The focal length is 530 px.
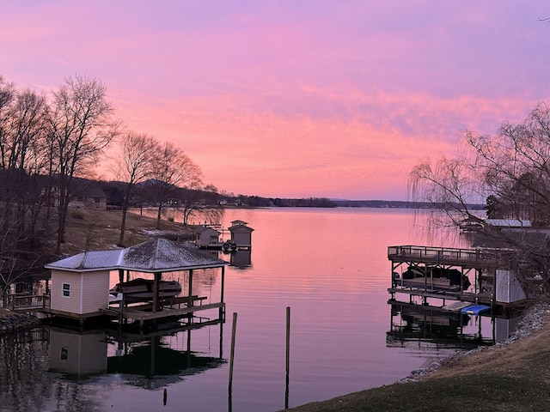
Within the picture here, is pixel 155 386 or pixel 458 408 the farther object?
pixel 155 386

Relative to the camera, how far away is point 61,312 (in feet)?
92.9

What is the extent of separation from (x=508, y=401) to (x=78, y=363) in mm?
17368

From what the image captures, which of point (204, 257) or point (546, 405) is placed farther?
point (204, 257)

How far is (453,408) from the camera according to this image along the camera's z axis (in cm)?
1148

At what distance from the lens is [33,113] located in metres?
50.1

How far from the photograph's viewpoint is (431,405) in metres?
11.8

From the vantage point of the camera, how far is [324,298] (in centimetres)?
3925

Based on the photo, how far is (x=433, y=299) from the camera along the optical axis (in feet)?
138

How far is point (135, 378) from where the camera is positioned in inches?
811

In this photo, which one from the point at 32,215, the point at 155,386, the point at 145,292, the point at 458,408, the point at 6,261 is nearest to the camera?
the point at 458,408

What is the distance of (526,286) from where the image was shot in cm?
1736

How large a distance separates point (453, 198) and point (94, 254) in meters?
20.5

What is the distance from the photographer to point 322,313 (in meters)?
33.8

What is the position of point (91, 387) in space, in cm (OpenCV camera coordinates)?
(-664, 658, 1902)

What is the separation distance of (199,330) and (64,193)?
107ft

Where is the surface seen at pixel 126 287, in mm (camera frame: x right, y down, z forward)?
(-8862, 4855, 31422)

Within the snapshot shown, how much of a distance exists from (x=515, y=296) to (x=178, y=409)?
26798mm

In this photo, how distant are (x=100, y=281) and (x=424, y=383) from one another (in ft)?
65.8

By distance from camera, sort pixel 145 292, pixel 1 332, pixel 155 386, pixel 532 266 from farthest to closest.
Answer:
pixel 145 292 → pixel 1 332 → pixel 155 386 → pixel 532 266

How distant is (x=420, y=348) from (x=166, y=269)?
14123 millimetres

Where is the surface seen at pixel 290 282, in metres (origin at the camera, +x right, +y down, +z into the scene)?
(1.33, 6.80, 46.44)

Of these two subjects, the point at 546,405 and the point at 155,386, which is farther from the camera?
the point at 155,386
